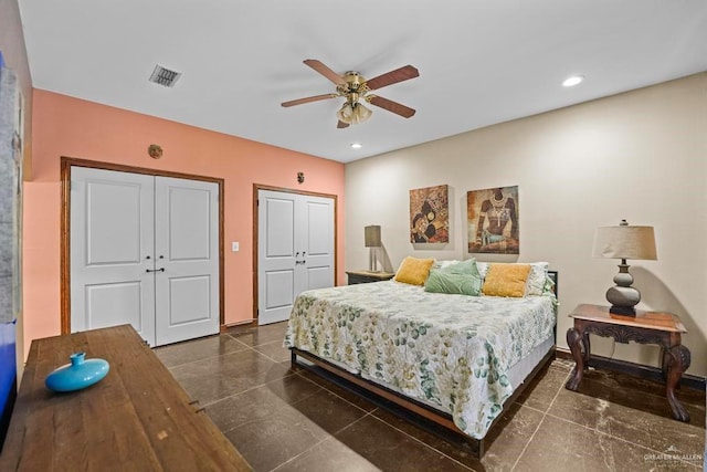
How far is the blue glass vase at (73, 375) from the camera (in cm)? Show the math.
Edges: (45, 384), (109, 365)
Actual size ≈ 25.4 cm
Size in pixels = √((109 − 45)² + (384 − 365)²) = 67 px
Focal length ≈ 320 px
Distance = focal length × actual size ÷ size in pixels = 320 × 25.4 ÷ 67 = 121.3 cm
